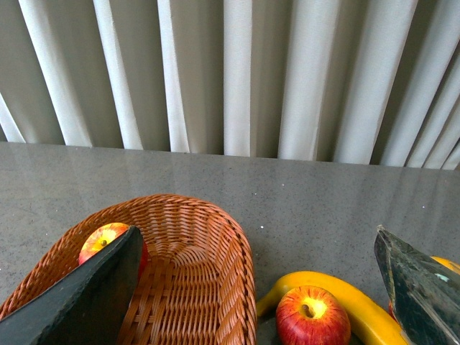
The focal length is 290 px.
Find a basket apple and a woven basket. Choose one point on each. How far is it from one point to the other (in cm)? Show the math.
Basket apple: at (312, 318), depth ≈ 28.4 cm
Woven basket: at (194, 297), depth ≈ 33.6 cm
Gap in the image plane ≈ 12.4 cm
Depth gap = 33.6 − 28.4 = 5.2 cm
Straight-line distance = √(gap in the image plane² + depth gap²) = √(12.4² + 5.2²) = 13.4 cm
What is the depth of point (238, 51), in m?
0.54
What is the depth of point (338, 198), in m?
0.54
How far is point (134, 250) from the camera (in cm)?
9.3
